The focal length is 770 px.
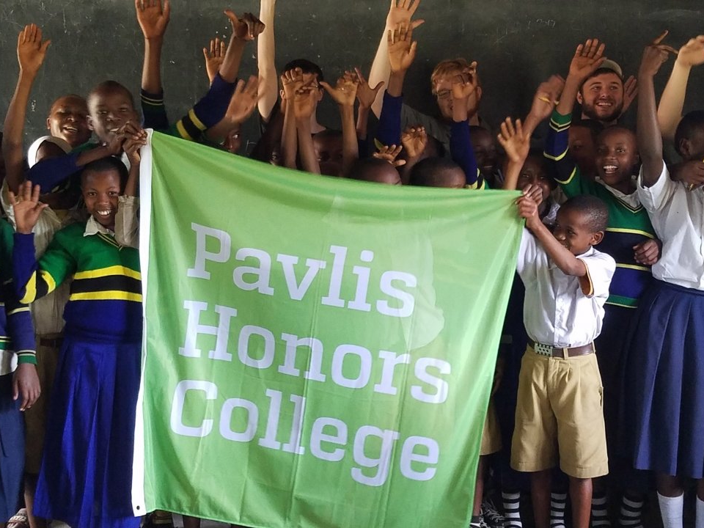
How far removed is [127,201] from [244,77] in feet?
4.31

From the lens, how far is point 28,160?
3411mm

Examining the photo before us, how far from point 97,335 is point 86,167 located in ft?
1.85

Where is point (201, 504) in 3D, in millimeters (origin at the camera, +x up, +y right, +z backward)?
(-795, -496, -2570)

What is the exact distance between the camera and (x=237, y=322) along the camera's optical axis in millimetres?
2530

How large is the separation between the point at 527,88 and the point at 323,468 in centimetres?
206

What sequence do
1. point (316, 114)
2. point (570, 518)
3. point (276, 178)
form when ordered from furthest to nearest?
1. point (316, 114)
2. point (570, 518)
3. point (276, 178)

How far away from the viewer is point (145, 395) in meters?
2.51

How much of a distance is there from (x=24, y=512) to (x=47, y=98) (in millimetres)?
1836

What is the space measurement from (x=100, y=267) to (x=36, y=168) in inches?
17.1

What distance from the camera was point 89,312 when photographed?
259 centimetres

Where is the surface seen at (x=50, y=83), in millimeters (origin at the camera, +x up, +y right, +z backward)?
(835, -1397, -3638)

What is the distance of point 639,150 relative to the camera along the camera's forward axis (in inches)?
109

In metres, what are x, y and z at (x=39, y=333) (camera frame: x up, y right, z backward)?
(-0.25, -1.13, -2.84)

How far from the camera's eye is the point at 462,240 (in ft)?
8.27

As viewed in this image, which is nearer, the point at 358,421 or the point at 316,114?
the point at 358,421

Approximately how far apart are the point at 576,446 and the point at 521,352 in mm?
473

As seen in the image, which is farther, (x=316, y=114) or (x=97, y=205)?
(x=316, y=114)

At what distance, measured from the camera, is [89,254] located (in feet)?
8.55

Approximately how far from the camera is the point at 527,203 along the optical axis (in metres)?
2.50

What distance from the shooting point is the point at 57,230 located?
273 cm

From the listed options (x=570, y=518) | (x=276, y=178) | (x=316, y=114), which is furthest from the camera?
(x=316, y=114)
